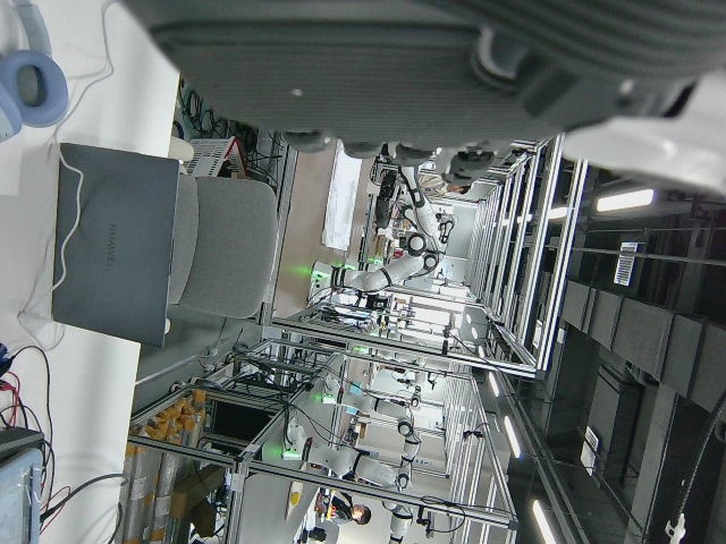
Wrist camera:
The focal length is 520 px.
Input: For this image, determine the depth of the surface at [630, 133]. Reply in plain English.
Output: It's roughly 4.0 inches from the lens.
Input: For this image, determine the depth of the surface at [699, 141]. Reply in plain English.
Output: It's roughly 4.0 inches from the lens.
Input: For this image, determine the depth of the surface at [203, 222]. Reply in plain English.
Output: It's roughly 49.3 inches from the lens.
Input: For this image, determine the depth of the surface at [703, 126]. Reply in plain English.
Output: It's roughly 3.9 inches from the lens.
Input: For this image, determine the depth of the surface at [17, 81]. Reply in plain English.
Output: It's roughly 29.3 inches from the lens.
